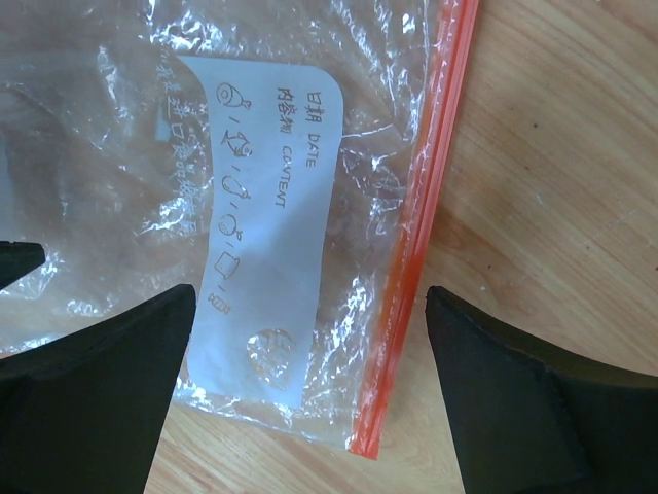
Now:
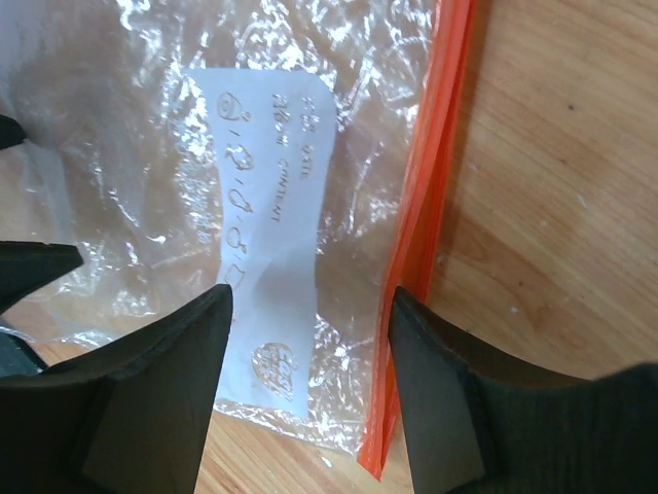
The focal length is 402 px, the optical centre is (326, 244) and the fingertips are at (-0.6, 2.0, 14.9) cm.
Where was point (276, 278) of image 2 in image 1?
[277, 264]
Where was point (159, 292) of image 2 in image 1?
[126, 287]
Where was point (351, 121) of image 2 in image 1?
[357, 117]
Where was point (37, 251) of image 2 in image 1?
[6, 251]
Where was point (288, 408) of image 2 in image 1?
[281, 399]
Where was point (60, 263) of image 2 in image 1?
[23, 264]
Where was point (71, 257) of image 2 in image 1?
[35, 256]
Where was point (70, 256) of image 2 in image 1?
[35, 255]
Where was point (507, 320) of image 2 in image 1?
[477, 297]
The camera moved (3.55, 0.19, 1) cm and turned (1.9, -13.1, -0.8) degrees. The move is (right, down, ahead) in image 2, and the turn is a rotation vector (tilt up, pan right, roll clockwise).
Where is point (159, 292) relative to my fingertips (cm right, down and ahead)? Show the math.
In image 1: (126, 287)
Lens distortion: small
Corrected for the turn = (126, 287) rotated by (-1.9, 13.1, 0.8) degrees = (229, 295)
Parallax in x = 229 - 159 = 70 px
Pixels from centre = 229 - 326 = -97 px
Depth = (focal length · move right - pixels from centre · move ahead) / parallax = (402 · 3.55 - (-97) · 1) / 70 = (1427.1 - (-97)) / 70 = 1524.1 / 70 = 21.8 cm
Right of the camera = (x - centre x) · depth / focal length = (159 - 326) · 21.8 / 402 = -9.1 cm
Down from the camera = (y - centre y) · depth / focal length = (292 - 244) · 21.8 / 402 = 2.6 cm
Offset = (right, down, depth) - fingertips = (-9.1, 2.6, 21.8) - (-0.6, 2.0, 14.9) = (-8.5, 0.6, 6.9) cm
Between the fingers? no
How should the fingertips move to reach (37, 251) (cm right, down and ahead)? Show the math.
In image 1: (6, 251)
Lens distortion: small
Corrected for the turn = (6, 251) rotated by (-1.9, 13.1, 0.8) degrees = (135, 259)
Parallax in x = 135 - 37 = 98 px
Pixels from centre = 135 - 326 = -191 px
Depth = (focal length · move right - pixels from centre · move ahead) / parallax = (402 · 3.55 - (-191) · 1) / 98 = (1427.1 - (-191)) / 98 = 1618.1 / 98 = 16.5 cm
Right of the camera = (x - centre x) · depth / focal length = (37 - 326) · 16.5 / 402 = -11.9 cm
Down from the camera = (y - centre y) · depth / focal length = (251 - 244) · 16.5 / 402 = 0.3 cm
Offset = (right, down, depth) - fingertips = (-11.9, 0.3, 16.5) - (-0.6, 2.0, 14.9) = (-11.3, -1.7, 1.6) cm
Between the fingers? no
